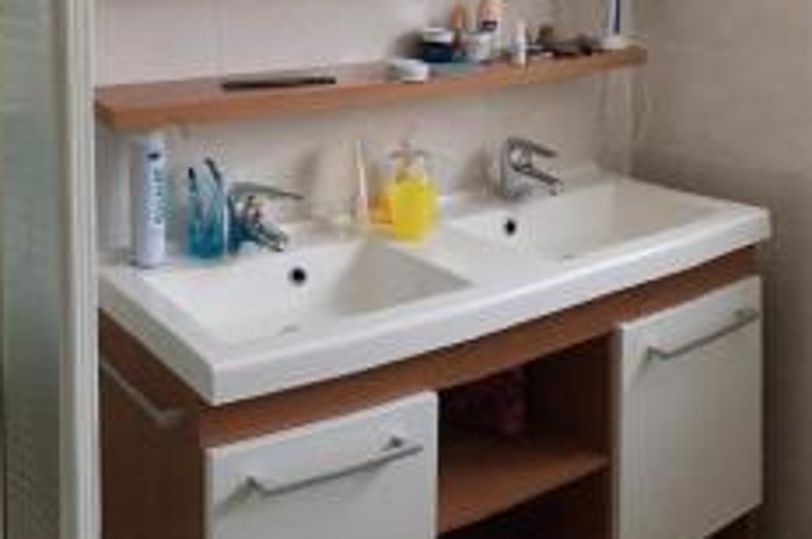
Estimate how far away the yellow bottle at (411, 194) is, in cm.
237.5
